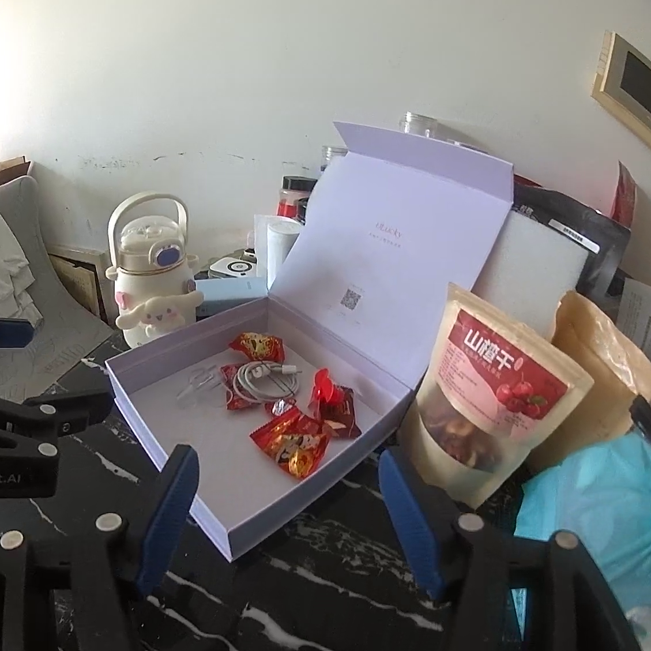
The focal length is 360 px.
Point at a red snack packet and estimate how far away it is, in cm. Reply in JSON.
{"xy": [253, 345], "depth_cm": 41.5}
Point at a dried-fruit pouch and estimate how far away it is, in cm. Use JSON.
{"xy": [496, 389], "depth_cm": 23.8}
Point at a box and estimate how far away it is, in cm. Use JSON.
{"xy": [403, 217], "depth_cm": 35.5}
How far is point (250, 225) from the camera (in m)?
0.670
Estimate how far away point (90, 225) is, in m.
0.850
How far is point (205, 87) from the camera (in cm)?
53.1
